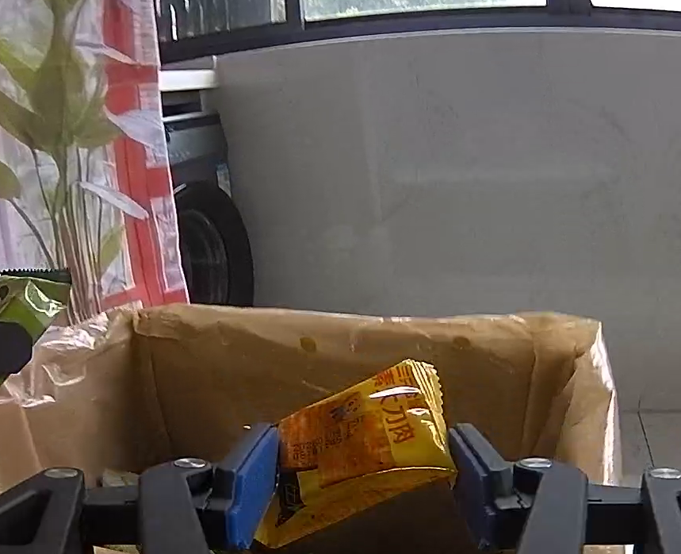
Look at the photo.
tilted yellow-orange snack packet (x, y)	(364, 444)
